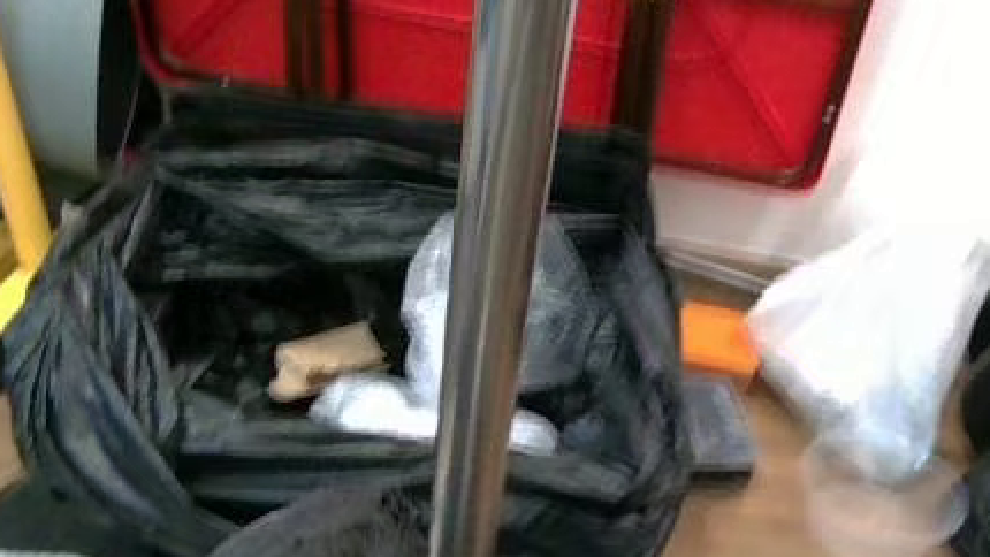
For the white plastic bag at (859, 332), the width is 23 cm.
The distance from the camera to the white plastic bag at (859, 332) comes out to 102 cm.
